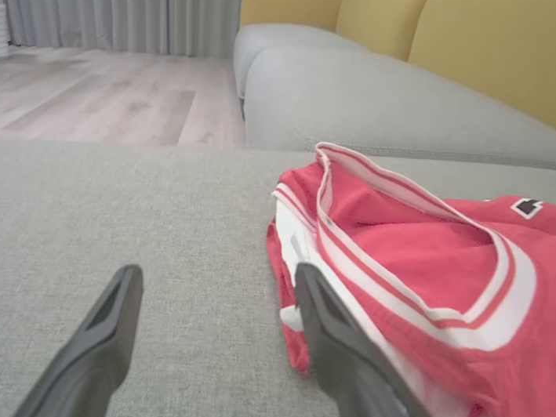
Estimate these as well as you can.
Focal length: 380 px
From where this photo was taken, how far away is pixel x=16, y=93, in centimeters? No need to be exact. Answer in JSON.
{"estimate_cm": 189}
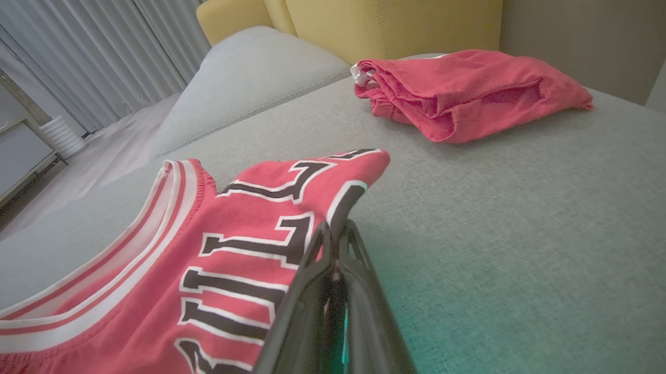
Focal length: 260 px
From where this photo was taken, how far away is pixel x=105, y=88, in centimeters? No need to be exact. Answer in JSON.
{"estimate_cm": 285}
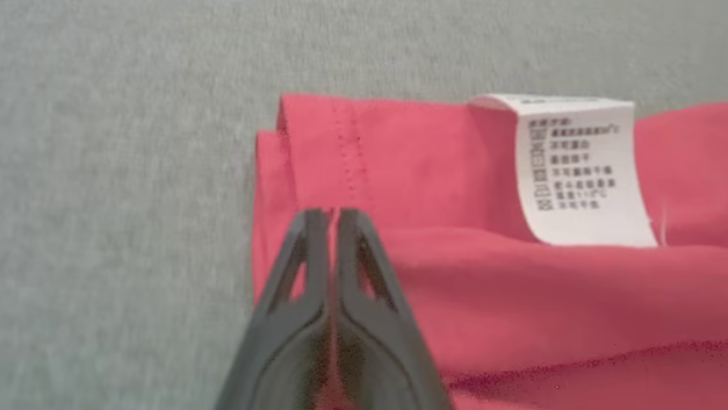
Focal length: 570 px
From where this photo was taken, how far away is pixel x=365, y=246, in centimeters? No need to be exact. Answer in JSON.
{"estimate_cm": 9}
